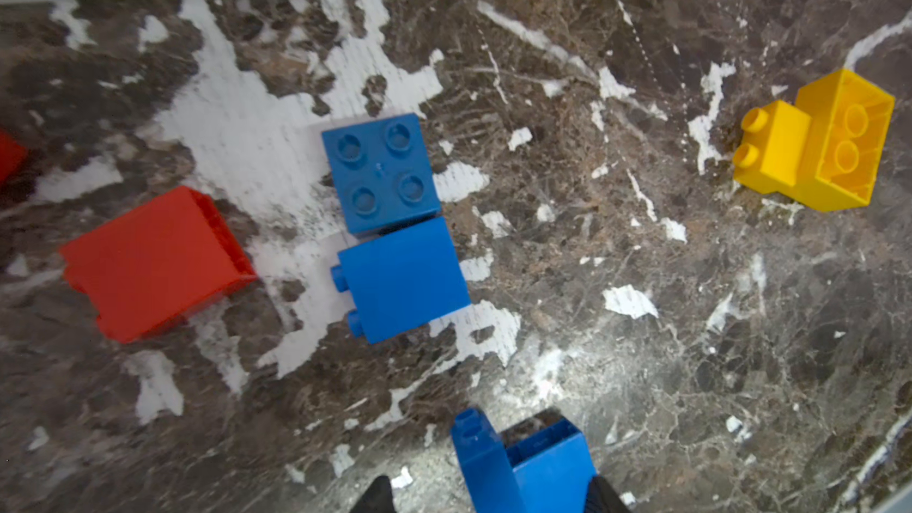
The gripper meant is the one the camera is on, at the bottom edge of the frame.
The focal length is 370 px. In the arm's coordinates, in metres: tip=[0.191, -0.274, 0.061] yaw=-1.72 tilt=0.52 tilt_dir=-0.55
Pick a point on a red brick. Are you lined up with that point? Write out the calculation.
Red brick: pixel (153, 262)
Where the gripper would land: (466, 455)
Error right in the picture ≈ -0.094 m
Error up in the picture ≈ 0.059 m
Picture right, in the arm's axes = (cos(yaw), sin(yaw)) = (cos(-1.72), sin(-1.72)) = (-0.149, -0.989)
Picture up, in the arm's axes = (-sin(yaw), cos(yaw)) = (0.989, -0.149)
Move = error right · picture right + error up · picture up = -0.094 · (-0.149, -0.989) + 0.059 · (0.989, -0.149) = (0.072, 0.084) m
Target = tip + move = (0.191, -0.274) + (0.072, 0.084) = (0.263, -0.190) m
Length of the move = √(0.072² + 0.084²) = 0.111 m
Lined up (within 0.02 m)? 0.111 ≥ 0.02, so no
